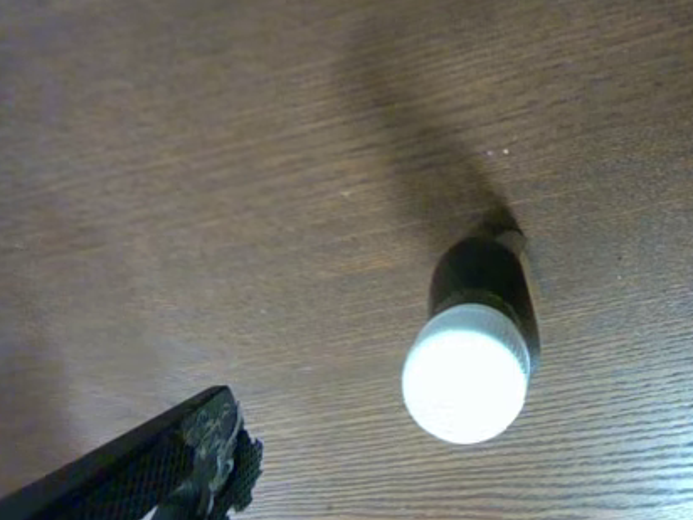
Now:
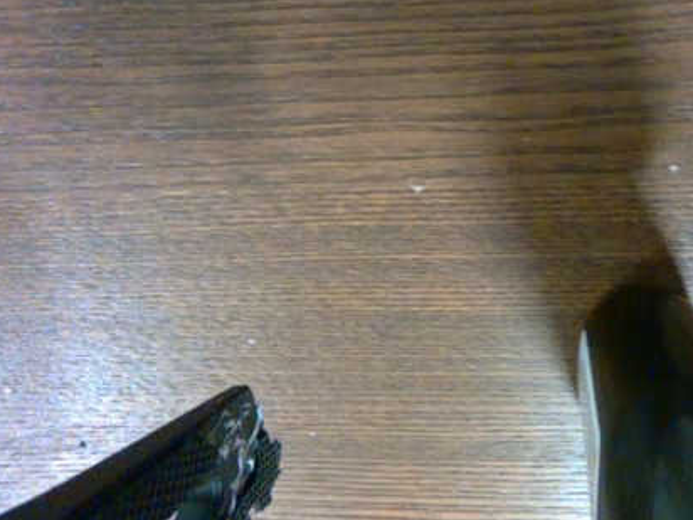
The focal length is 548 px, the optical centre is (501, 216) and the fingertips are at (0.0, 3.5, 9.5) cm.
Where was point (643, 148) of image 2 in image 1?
[469, 145]
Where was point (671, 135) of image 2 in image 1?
[484, 134]
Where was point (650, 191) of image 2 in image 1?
[480, 169]
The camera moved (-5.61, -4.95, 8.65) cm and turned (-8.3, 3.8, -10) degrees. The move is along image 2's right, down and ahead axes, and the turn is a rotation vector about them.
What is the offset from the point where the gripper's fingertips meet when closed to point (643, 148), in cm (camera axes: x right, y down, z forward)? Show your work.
In image 1: (469, 145)
Lens distortion: small
Without the rotation = (469, 145) rotated by (8.3, -3.8, 10) degrees = (451, 54)
Shift in x = 451 - 643 = -192 px
Pixels from centre = 451 - 501 = -50 px
Depth = (focal length * move right - pixels from centre * move ahead) / shift = (548 * (-5.61) - (-50) * 8.65) / (-192) = (-3074.28 - (-432.5)) / (-192) = -2641.78 / (-192) = 13.8 cm
Right of the camera = (x - centre x) * depth / focal length = (643 - 501) * 13.8 / 548 = 3.6 cm
Down from the camera = (y - centre y) * depth / focal length = (148 - 216) * 13.8 / 548 = -1.7 cm
Offset = (right, down, depth) - fingertips = (3.6, -1.7, 13.8) - (0.0, 3.5, 9.5) = (3.6, -5.2, 4.3) cm
If I closed now, would that point be between the fingertips? no
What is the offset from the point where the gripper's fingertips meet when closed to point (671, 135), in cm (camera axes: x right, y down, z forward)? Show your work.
In image 1: (484, 134)
Lens distortion: small
Without the rotation = (484, 134) rotated by (8.3, -3.8, 10) degrees = (469, 45)
Shift in x = 469 - 671 = -202 px
Pixels from centre = 469 - 501 = -32 px
Depth = (focal length * move right - pixels from centre * move ahead) / shift = (548 * (-5.61) - (-32) * 8.65) / (-202) = (-3074.28 - (-276.8)) / (-202) = -2797.48 / (-202) = 13.8 cm
Right of the camera = (x - centre x) * depth / focal length = (671 - 501) * 13.8 / 548 = 4.3 cm
Down from the camera = (y - centre y) * depth / focal length = (135 - 216) * 13.8 / 548 = -2.0 cm
Offset = (right, down, depth) - fingertips = (4.3, -2.0, 13.8) - (0.0, 3.5, 9.5) = (4.3, -5.5, 4.3) cm
If I closed now, would that point be between the fingertips? no
